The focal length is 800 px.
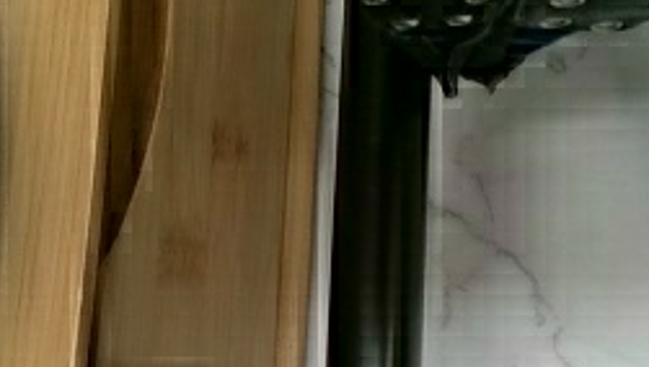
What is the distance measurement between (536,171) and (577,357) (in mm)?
53

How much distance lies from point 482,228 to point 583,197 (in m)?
0.029

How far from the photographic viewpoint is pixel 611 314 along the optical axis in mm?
217

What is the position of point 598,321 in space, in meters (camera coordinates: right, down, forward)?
(0.074, 0.038, 0.218)

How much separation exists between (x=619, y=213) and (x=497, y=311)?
4.3 centimetres

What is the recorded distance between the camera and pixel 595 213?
0.731 ft

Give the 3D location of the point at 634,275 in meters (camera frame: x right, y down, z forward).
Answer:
(0.083, 0.025, 0.217)

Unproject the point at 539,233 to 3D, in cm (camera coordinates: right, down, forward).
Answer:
(6.1, 1.4, 22.7)

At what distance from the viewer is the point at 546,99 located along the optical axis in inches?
9.18

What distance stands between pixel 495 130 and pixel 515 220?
0.028 m

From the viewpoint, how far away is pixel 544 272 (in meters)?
0.225

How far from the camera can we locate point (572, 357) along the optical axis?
21.8 cm

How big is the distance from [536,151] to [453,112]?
2.7cm

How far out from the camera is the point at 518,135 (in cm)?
23.4

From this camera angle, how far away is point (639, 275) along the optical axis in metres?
0.216

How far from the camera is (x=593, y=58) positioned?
0.756 ft

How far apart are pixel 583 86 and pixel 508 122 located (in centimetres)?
2.2

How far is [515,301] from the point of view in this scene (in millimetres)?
227
